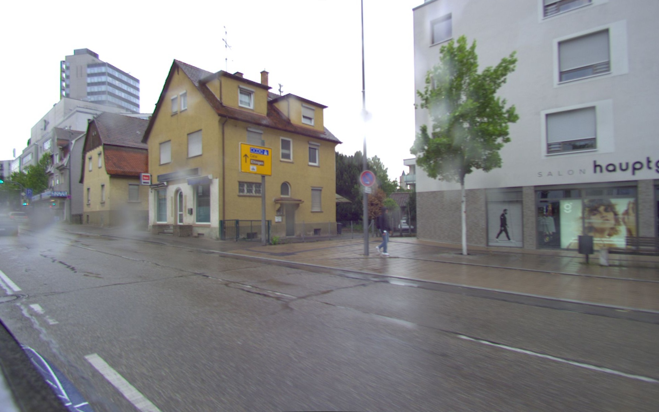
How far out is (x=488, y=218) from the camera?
16.9 m

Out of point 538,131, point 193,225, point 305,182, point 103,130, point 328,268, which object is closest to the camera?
point 538,131

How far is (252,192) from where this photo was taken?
2042 cm

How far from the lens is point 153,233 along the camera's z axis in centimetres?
2387

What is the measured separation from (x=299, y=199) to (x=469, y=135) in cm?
1362

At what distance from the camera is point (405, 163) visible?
173 feet

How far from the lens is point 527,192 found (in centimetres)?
1564

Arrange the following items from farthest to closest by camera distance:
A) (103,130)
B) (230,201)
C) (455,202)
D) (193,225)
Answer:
1. (103,130)
2. (193,225)
3. (230,201)
4. (455,202)

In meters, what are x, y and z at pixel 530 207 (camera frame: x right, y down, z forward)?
(9.38, 0.12, 15.58)

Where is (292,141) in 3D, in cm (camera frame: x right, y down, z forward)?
(-212, -409, 2292)

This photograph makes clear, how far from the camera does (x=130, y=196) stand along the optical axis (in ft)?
103

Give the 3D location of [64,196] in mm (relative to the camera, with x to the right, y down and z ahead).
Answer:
(-31276, -990, 41163)

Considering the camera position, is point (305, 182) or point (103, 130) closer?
point (305, 182)

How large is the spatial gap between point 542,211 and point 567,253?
78.6 inches

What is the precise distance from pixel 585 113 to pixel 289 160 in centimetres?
1612

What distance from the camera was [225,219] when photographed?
18.9 metres

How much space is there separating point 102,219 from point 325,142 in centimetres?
2175

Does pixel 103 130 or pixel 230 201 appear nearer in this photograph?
pixel 230 201

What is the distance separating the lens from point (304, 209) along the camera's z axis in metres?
23.5

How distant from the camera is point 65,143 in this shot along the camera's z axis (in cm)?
4508

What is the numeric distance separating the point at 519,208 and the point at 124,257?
16896 millimetres

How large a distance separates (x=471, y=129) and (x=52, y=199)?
46712mm

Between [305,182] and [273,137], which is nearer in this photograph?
[273,137]
